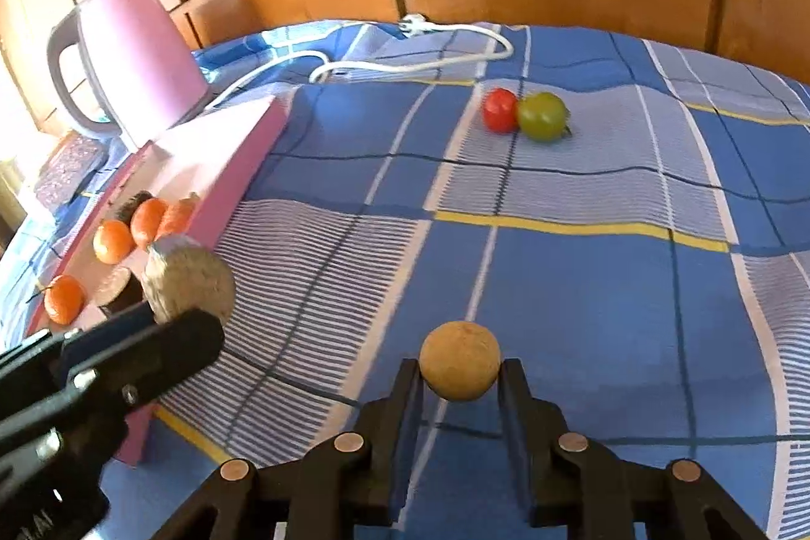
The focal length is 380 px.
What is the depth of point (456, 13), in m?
0.393
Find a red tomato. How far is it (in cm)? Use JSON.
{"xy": [499, 102], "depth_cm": 23.4}
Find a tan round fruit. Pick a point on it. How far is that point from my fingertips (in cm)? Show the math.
Where the fingertips would meet: at (461, 372), depth ≈ 12.9 cm
Tan round fruit: at (459, 354), depth ≈ 11.0 cm
Ahead = object depth - fingertip depth = 11.0 - 12.9 = -1.9 cm
Right of the fingertips ≈ -0.1 cm
Down from the fingertips ≈ -1.1 cm
Straight-line distance = √(ahead² + right² + down²) = √((-1.9)² + (-0.1)² + (-1.1)²) = 2.2 cm
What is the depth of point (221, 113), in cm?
28.3
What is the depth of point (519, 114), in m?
0.229
